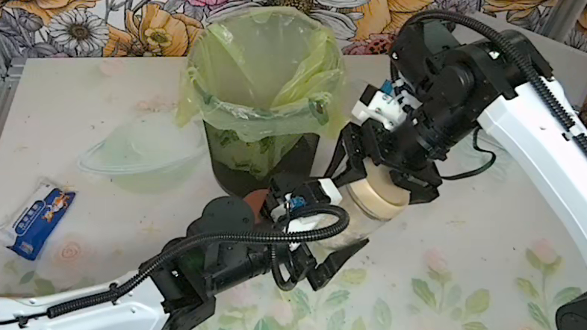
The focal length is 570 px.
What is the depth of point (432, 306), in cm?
89.8
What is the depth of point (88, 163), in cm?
107.4
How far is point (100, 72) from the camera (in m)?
1.229
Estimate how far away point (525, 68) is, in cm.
50.8
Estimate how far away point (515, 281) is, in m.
0.924
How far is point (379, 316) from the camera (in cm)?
88.4
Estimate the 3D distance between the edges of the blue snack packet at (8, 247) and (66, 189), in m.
0.130
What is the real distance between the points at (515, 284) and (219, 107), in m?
0.569
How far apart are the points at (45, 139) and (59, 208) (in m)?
0.191
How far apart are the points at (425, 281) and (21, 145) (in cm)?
77.8
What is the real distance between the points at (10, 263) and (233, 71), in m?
0.486
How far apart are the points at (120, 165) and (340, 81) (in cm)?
46.7
